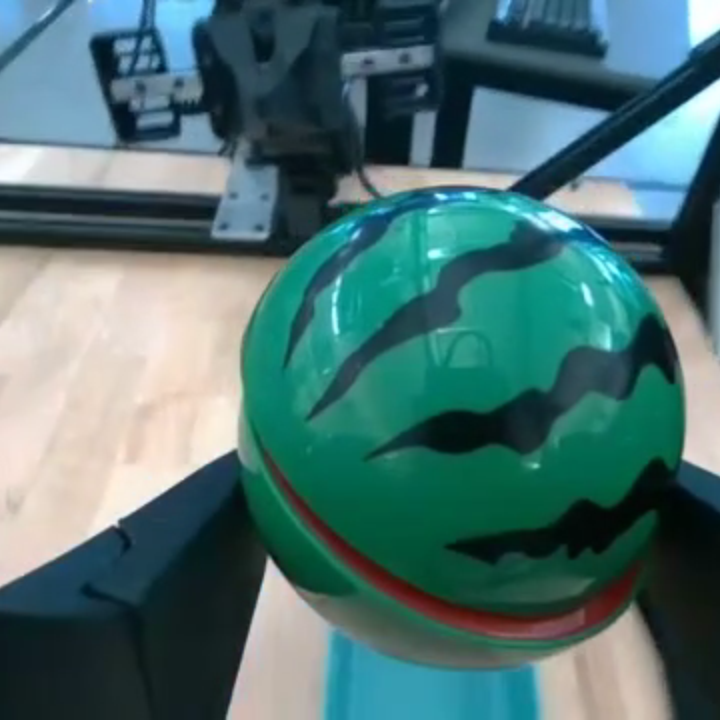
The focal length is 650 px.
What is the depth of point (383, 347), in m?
0.073
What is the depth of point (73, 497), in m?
0.407
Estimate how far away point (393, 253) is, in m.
0.078
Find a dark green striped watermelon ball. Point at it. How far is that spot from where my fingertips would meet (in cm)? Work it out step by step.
Where the fingertips would meet: at (457, 479), depth: about 11.0 cm
Dark green striped watermelon ball: at (465, 407), depth: about 7.1 cm
Ahead = object depth - fingertip depth = 7.1 - 11.0 = -3.9 cm
Right of the fingertips: about -0.3 cm
Down from the fingertips: about -1.5 cm
Distance = sqrt(ahead^2 + right^2 + down^2) = sqrt((-3.9)^2 + (-0.3)^2 + (-1.5)^2) = 4.2 cm
